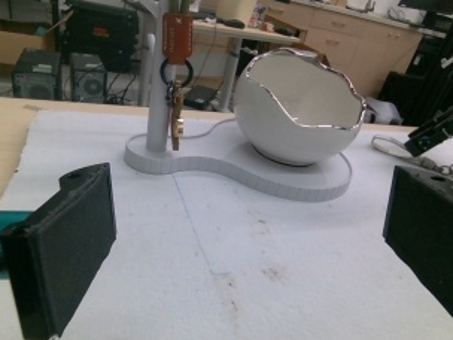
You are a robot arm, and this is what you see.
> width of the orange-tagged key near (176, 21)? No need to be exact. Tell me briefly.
Something like 0.02 metres.
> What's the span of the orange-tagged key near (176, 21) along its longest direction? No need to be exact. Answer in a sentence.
I make the orange-tagged key near (176, 21) about 0.04 metres.
